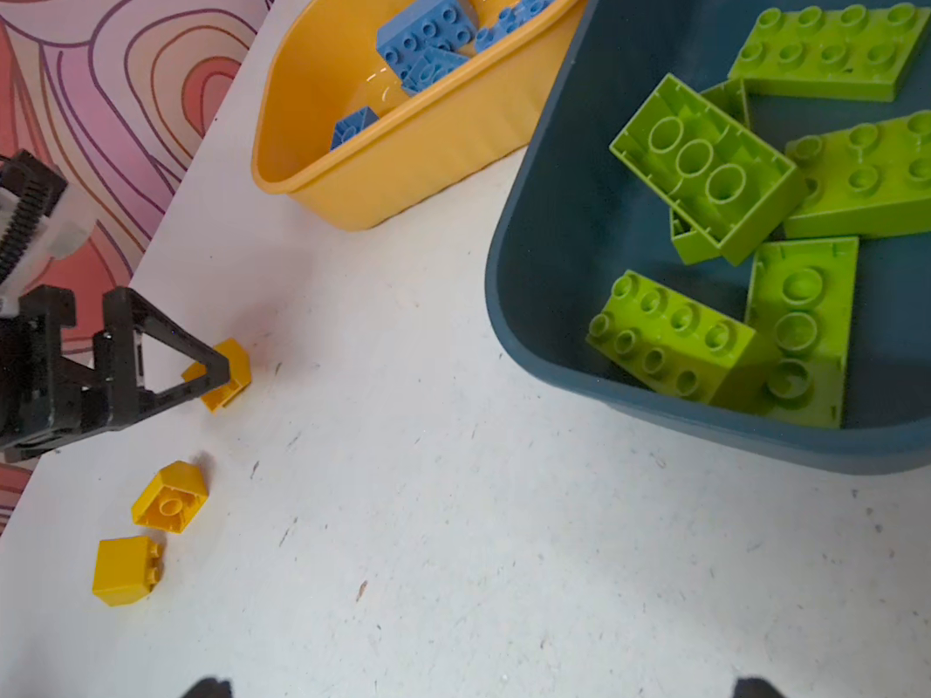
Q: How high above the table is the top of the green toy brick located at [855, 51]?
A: 0.017 meters
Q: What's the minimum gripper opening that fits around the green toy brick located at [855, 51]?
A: 0.036 meters
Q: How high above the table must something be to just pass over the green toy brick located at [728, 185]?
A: 0.049 meters
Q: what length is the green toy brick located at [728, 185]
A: 0.067 meters
